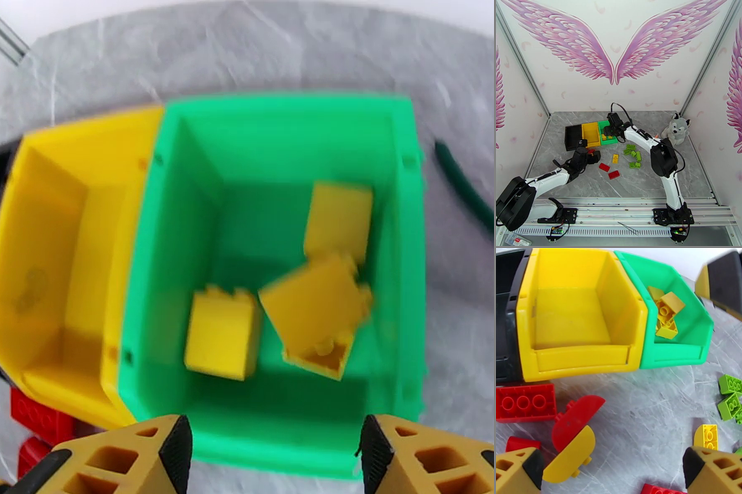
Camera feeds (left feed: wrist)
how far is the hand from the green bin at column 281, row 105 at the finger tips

132 mm

